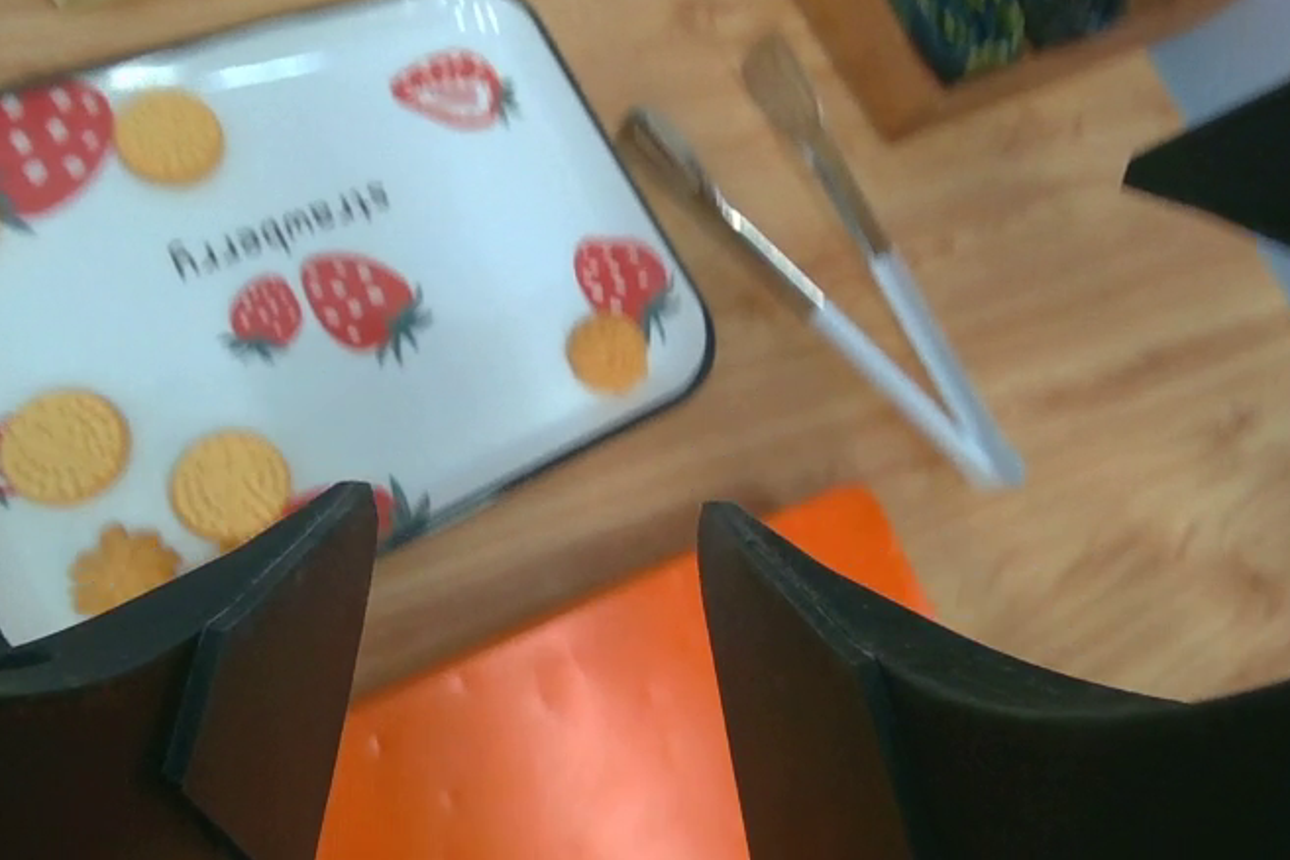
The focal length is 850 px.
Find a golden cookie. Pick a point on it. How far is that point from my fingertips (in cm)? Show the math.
Where the fingertips would meet: pixel (529, 509), depth ≈ 14.9 cm
Golden cookie: pixel (63, 448), depth ≈ 34.8 cm
Forward = object depth − fingertip depth = 34.8 − 14.9 = 19.9 cm
Right of the fingertips ≈ -19.3 cm
Down from the fingertips ≈ 0.0 cm
Straight-line distance = √(forward² + right² + down²) = √(19.9² + (-19.3)² + 0.0²) = 27.7 cm
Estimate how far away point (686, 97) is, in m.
0.503
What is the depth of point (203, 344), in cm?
38.2
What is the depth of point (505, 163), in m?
0.451
